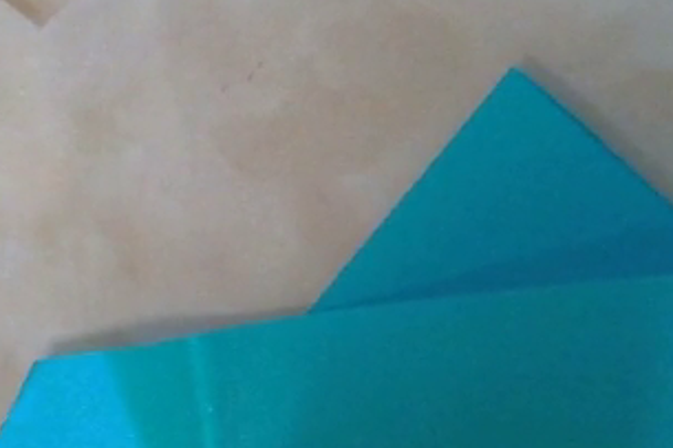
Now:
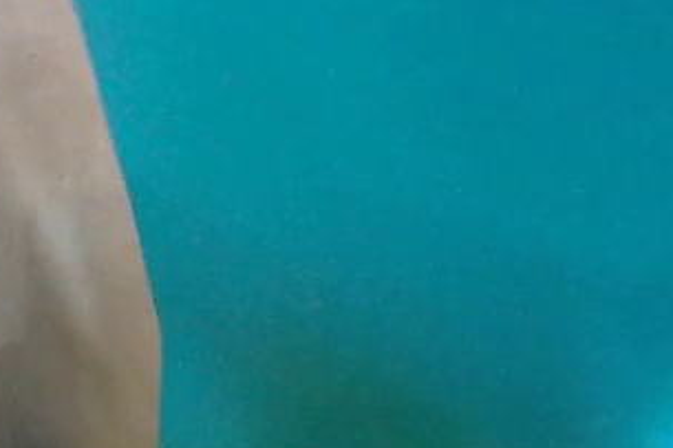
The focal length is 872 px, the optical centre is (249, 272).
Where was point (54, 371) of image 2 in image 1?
out of view
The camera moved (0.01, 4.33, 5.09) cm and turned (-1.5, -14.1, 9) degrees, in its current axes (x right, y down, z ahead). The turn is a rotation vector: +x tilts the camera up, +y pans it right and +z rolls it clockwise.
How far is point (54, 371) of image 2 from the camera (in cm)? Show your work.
In image 1: out of view, so can't triangulate
Depth by eye ≈ 12.2 cm
